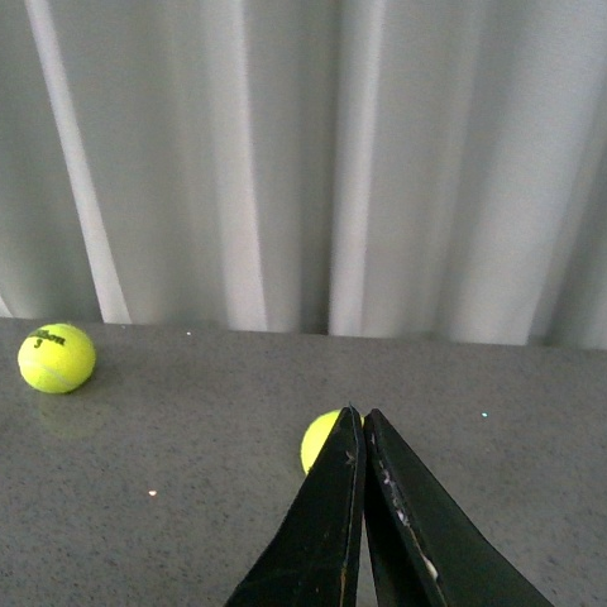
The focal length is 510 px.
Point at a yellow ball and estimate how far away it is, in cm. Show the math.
Position in the image: (57, 354)
Edges: (56, 324), (56, 392)
Apparent size = 392 - 324 = 68 px
True size ≈ 6.8 cm
Distance from the camera = focal length * true size / apparent size = 510 * 6.8 / 68 = 51.0 cm
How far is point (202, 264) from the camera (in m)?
0.605
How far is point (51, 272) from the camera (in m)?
0.622
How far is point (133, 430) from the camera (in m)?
0.476
